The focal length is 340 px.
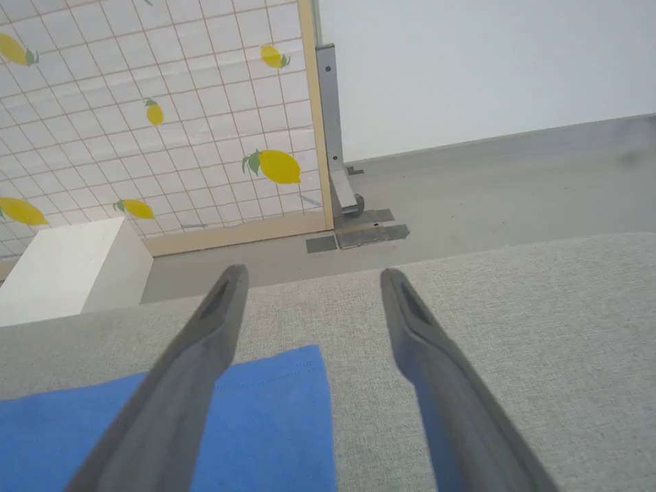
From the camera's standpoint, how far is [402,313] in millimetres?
90

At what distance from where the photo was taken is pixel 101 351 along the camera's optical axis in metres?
0.25

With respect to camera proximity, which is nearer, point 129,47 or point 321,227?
point 129,47

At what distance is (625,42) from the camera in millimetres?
784

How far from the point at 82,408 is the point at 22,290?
0.58 meters

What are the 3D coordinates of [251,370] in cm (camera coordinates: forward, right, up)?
(22.7, -5.2, -8.5)

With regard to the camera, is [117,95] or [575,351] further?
[117,95]

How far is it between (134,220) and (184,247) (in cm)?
13.1

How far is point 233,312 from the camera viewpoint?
9.1 centimetres

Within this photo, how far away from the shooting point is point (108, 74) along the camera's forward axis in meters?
0.54

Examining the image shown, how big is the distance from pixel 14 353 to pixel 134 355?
0.12m

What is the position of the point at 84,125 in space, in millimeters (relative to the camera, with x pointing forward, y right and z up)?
(585, -448, 223)

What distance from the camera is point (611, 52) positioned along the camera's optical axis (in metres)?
0.80

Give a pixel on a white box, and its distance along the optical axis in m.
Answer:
(70, 272), 0.624 m

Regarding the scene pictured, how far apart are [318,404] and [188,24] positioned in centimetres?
57.5

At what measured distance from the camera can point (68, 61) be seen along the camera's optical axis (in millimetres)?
512

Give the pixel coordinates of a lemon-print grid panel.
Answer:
(90, 116)

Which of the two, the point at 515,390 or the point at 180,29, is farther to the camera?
the point at 180,29

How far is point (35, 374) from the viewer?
0.775ft
